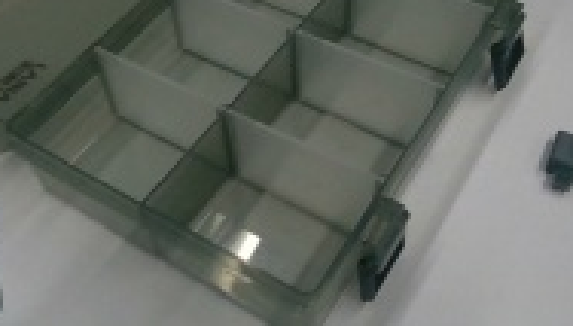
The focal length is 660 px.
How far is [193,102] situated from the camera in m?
0.247

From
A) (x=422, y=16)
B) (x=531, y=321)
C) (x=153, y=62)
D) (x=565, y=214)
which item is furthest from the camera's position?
(x=153, y=62)

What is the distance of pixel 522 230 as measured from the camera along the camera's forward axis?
0.845 ft

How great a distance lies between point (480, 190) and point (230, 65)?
12.2 cm

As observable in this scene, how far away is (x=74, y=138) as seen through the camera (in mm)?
276

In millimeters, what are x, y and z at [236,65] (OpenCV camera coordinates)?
(-23, -45, 300)

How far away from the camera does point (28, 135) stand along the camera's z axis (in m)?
0.246

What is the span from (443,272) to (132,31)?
16.1 cm

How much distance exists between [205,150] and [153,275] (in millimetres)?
52

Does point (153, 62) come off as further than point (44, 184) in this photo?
Yes

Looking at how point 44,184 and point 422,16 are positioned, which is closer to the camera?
point 44,184

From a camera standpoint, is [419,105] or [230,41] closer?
[419,105]

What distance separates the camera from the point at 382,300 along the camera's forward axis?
241 millimetres

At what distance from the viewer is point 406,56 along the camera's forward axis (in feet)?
1.009

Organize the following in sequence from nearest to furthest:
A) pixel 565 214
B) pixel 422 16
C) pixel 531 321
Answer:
pixel 531 321
pixel 565 214
pixel 422 16

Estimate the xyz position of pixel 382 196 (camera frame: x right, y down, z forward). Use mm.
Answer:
(31, 11, 221)

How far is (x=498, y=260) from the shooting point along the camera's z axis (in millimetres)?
250

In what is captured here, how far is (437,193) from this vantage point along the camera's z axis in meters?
0.268

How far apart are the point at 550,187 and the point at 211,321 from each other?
14.4cm

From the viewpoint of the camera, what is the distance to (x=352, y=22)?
31.0 centimetres

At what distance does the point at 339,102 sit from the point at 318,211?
0.170ft

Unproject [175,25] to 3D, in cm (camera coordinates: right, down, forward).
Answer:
(-5.2, -6.3, 30.2)

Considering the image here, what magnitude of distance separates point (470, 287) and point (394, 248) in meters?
0.033
